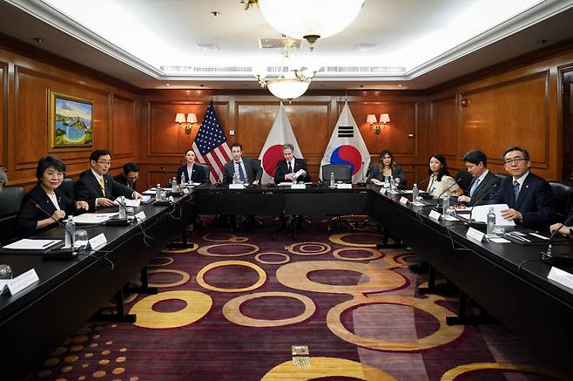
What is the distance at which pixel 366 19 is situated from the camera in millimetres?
5230

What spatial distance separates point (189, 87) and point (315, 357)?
272 inches

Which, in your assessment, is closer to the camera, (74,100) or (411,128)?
(74,100)

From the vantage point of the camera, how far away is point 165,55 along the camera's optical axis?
7.38m

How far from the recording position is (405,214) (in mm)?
4328

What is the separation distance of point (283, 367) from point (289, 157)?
4.43 meters

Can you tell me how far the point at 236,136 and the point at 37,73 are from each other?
4.13 metres

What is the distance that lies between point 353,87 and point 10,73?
5748mm

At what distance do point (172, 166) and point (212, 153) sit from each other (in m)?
1.05

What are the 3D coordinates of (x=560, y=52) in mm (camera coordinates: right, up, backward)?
(3200, 1607, -5035)

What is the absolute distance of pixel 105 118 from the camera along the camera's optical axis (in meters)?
7.28

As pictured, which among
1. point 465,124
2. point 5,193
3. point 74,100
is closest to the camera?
point 5,193

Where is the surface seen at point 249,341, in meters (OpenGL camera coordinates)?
(-0.25, -1.00, -2.87)

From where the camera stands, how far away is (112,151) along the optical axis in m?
7.55

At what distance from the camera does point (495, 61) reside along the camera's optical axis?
19.4ft

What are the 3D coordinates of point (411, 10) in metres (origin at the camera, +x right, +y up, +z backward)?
(1.42, 2.05, -4.90)

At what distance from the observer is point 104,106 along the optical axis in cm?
720

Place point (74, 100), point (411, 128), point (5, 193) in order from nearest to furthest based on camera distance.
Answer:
1. point (5, 193)
2. point (74, 100)
3. point (411, 128)

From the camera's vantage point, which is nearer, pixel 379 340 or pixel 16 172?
pixel 379 340

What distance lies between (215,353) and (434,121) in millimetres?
7307

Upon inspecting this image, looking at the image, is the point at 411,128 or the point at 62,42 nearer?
the point at 62,42

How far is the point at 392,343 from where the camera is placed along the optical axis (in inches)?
112

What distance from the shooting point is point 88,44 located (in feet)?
16.0
